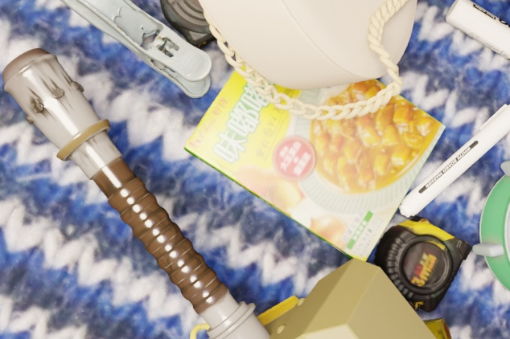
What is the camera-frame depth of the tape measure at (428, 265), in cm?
58.7
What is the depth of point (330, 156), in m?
0.575
